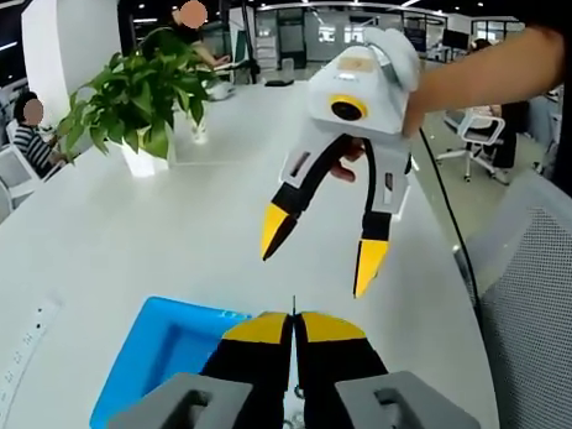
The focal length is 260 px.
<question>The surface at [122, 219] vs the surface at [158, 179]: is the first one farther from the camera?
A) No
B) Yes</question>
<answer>A</answer>
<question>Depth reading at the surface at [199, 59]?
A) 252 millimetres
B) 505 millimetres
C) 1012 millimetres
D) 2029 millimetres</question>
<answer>B</answer>
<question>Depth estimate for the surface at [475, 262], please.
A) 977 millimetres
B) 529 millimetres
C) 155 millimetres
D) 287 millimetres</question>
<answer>D</answer>
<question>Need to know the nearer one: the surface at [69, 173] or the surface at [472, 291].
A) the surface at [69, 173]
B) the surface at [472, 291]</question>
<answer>B</answer>
